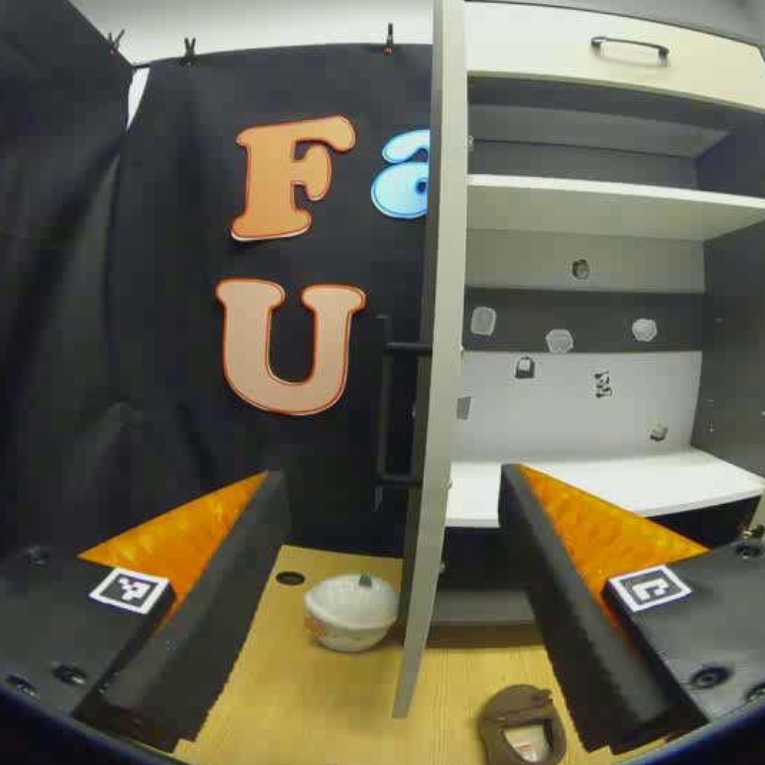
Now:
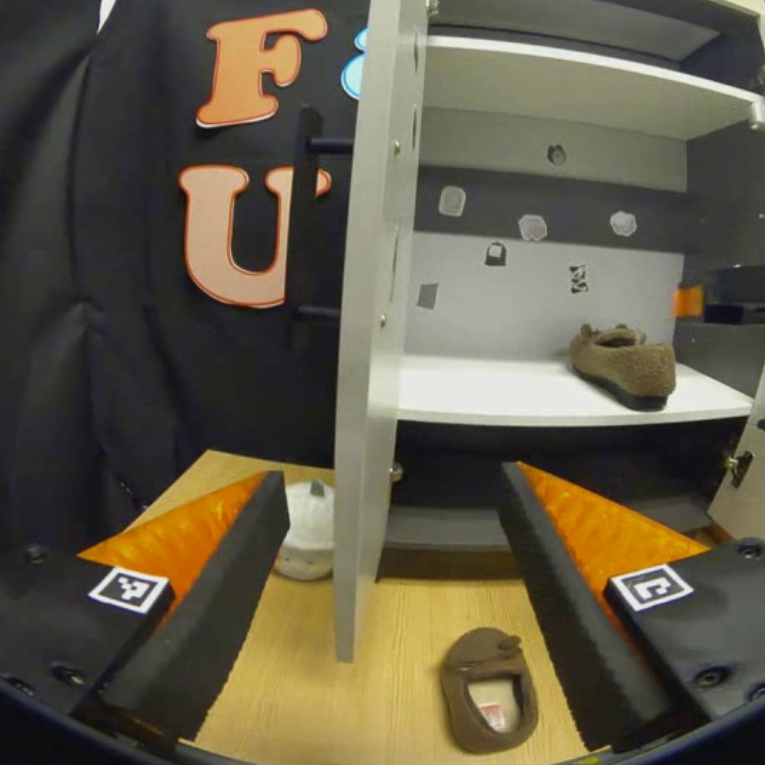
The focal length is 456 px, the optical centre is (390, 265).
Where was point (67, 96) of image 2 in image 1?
[100, 196]
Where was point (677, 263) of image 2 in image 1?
[695, 360]
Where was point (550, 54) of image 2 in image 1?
[577, 188]
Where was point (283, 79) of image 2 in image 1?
[314, 192]
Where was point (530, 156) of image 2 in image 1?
[555, 272]
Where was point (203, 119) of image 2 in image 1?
[237, 231]
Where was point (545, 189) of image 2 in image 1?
[570, 302]
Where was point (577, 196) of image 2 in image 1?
[600, 306]
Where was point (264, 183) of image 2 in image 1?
[300, 299]
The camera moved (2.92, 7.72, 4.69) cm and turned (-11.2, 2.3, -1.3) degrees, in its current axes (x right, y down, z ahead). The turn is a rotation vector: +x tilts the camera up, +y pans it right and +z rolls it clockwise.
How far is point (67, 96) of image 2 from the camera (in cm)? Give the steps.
In image 1: (100, 196)
Lens distortion: too large to triangulate
Estimated depth ≈ 84.6 cm
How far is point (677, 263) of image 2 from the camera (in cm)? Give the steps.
In image 1: (695, 360)
Lens distortion: too large to triangulate
Estimated depth ≈ 72.3 cm
